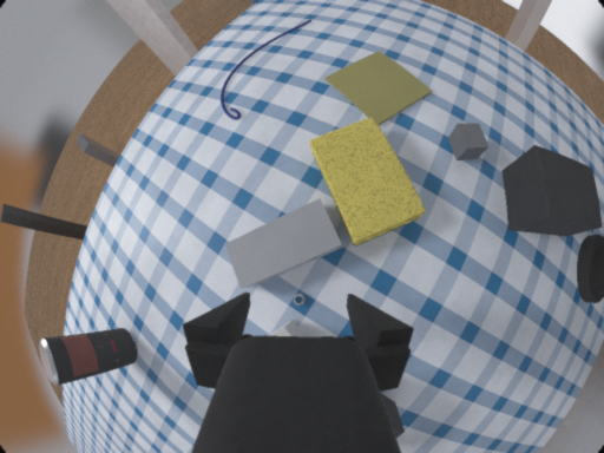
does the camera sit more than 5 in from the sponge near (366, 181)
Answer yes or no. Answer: yes
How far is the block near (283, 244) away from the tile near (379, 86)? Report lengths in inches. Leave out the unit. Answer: 8.0
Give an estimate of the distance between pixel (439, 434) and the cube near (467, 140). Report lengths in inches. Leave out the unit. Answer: 11.9
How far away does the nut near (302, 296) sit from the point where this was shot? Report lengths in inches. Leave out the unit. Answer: 7.7
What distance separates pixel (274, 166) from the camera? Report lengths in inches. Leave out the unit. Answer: 9.0
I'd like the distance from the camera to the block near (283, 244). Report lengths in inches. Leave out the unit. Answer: 7.4
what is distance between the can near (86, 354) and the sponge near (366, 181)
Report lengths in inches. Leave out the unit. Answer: 13.3
